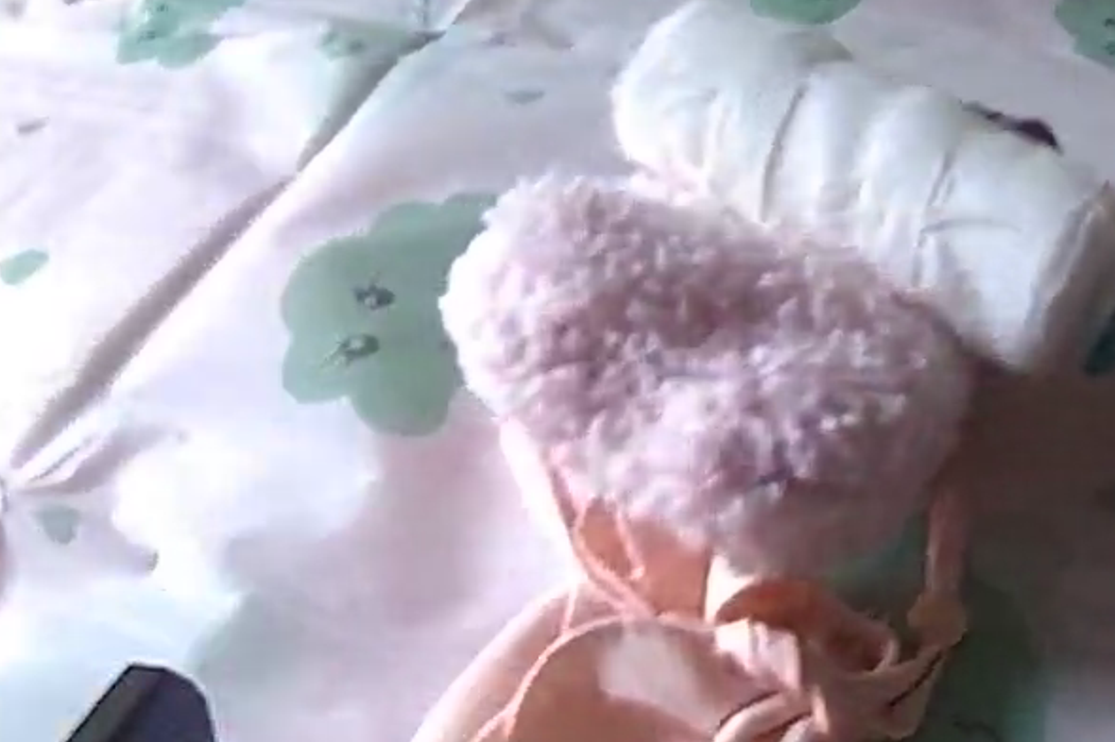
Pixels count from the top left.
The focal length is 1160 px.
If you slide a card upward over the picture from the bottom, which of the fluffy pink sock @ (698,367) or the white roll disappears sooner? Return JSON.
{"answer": "the fluffy pink sock"}
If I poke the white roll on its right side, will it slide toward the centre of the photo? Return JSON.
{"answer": "yes"}
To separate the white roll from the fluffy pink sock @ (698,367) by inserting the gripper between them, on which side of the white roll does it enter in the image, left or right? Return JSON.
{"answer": "left"}
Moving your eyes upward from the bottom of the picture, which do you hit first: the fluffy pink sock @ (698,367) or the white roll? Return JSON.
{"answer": "the fluffy pink sock"}
